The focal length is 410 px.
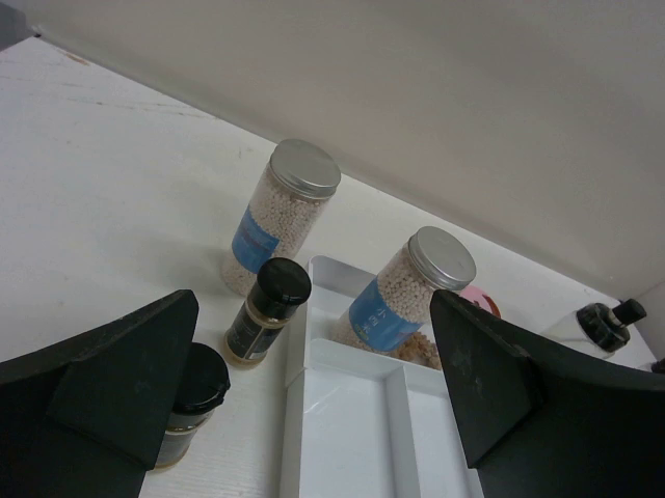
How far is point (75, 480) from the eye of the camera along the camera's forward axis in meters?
0.081

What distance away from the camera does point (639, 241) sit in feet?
2.422

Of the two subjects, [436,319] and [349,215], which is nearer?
[436,319]

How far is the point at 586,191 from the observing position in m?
0.671

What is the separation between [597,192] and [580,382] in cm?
74.7

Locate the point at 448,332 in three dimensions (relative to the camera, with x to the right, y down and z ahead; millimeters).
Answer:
(40, 25, 130)

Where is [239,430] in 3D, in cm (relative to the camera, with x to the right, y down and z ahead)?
(-6.5, 13.4, 30.8)

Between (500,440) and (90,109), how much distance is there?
1.754 feet

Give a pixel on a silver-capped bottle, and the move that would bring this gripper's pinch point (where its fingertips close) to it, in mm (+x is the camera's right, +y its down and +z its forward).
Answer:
(410,292), offset (72, 13, 168)

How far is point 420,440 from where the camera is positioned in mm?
371

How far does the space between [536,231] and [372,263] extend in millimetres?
396

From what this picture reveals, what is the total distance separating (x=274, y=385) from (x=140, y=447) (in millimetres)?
246

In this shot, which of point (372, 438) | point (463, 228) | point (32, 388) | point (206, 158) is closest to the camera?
point (32, 388)

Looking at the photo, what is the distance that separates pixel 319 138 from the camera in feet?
2.068

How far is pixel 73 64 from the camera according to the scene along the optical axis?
50.9 cm

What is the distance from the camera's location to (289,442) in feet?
0.995

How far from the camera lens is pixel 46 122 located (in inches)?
16.66

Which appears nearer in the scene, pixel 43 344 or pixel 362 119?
pixel 43 344
